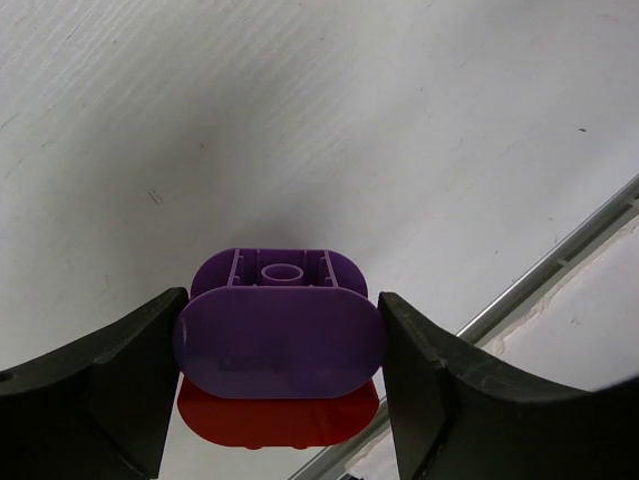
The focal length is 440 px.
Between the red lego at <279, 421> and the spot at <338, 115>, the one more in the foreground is the red lego at <279, 421>.
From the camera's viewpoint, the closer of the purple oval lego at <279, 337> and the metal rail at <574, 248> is the purple oval lego.
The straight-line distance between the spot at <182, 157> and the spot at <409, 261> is thirteen centimetres.
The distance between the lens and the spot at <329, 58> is sixteen centimetres.
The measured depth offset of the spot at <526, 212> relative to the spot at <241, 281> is twelve centimetres.
